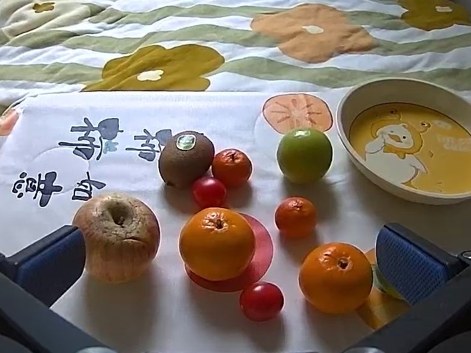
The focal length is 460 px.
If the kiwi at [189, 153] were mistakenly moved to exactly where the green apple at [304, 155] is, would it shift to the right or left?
right
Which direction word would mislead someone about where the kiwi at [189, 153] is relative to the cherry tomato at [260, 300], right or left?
right
